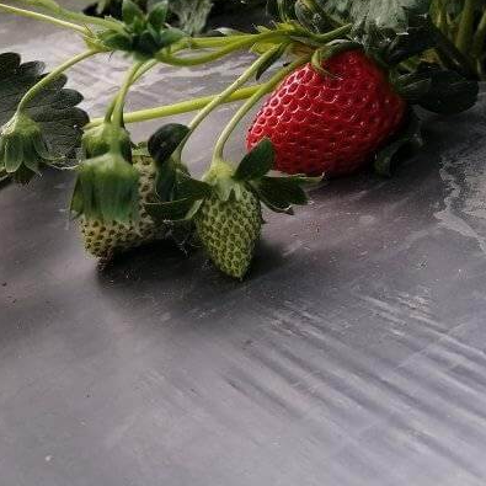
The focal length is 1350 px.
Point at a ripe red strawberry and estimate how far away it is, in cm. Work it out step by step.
Location: (329, 116)
Edges: (250, 148), (393, 89)
Span in the image = sqrt((393 - 250)**2 + (148 - 89)**2) = 155 px
True span ~ 3.8 cm
Depth = focal length * true span / span in the image = 1350 * 3.8 / 155 = 33.1 cm
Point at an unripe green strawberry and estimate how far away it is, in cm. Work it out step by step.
Location: (126, 233)
Edges: (99, 257), (154, 161)
Span in the image = sqrt((154 - 99)**2 + (257 - 161)**2) = 111 px
True span ~ 2.6 cm
Depth = focal length * true span / span in the image = 1350 * 2.6 / 111 = 31.6 cm
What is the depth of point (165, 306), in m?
0.304
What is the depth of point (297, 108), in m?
0.327
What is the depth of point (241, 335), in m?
0.290
